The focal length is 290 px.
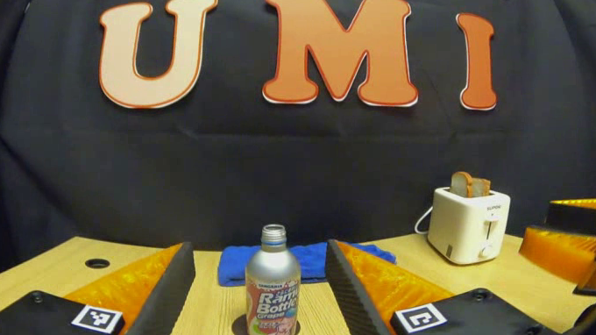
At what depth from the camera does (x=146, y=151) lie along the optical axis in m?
0.54

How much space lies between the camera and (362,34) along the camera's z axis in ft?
1.85

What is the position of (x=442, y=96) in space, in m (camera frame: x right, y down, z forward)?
(0.372, -0.183, 0.622)

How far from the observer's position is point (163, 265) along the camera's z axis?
0.391ft

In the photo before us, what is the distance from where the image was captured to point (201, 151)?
56.3cm

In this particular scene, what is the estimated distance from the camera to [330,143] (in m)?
0.60

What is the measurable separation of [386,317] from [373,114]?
0.57m

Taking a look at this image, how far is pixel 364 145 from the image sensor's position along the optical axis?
61.9 centimetres

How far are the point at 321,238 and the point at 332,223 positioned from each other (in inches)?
1.97

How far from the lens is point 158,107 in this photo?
530 mm

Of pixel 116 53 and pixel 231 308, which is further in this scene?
pixel 116 53

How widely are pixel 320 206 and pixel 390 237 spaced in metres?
0.24

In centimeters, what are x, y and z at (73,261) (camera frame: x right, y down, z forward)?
(-44.8, 25.2, 41.6)

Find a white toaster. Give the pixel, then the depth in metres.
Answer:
(469,223), 0.485 metres

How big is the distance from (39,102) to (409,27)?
98.6 centimetres

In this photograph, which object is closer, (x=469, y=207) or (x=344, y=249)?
(x=344, y=249)

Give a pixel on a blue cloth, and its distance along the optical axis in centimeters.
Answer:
(307, 261), 51.4 centimeters

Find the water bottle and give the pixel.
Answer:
(273,288)

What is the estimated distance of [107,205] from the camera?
552mm

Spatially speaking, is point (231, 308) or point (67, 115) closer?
point (231, 308)
